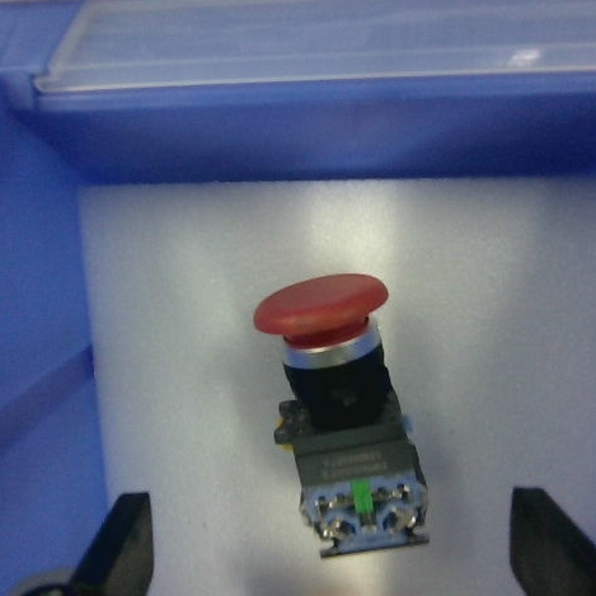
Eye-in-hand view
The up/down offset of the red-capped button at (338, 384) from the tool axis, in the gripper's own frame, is 3 cm up.
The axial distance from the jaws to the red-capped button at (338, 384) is 2 cm.
